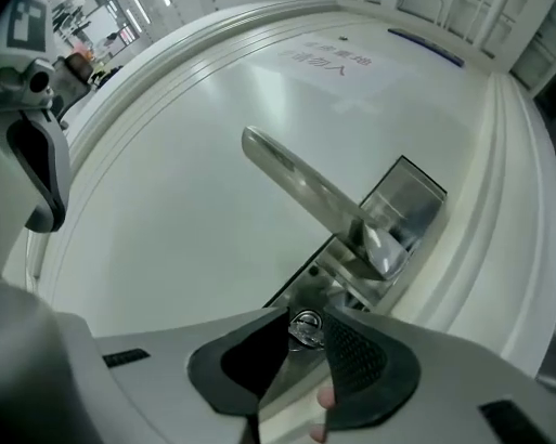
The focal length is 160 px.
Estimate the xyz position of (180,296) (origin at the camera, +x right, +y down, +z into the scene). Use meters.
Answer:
(-0.108, 0.078, 0.160)

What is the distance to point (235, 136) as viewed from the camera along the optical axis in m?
0.209

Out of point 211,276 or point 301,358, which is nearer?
point 301,358

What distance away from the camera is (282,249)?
0.152m

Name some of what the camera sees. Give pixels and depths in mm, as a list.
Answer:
- metal lock plate [397,218]: 132 mm
- handle [305,195]: 94 mm
- small silver key [305,328]: 119 mm

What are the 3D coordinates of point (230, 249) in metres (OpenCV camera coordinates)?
(-0.048, 0.027, 0.164)

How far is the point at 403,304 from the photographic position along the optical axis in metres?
0.103

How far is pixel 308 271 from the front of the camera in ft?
0.447

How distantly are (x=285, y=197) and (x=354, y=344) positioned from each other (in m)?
0.138

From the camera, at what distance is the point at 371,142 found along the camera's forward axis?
166 millimetres

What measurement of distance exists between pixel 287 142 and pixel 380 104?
6.12 inches

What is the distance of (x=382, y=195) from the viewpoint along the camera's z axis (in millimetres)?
142

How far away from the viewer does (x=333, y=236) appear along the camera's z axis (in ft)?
0.473

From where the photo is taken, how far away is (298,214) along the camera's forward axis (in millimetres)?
159

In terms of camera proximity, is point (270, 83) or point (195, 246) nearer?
point (195, 246)

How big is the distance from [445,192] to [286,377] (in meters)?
0.252

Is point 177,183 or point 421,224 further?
point 177,183

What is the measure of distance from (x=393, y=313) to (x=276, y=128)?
243 mm
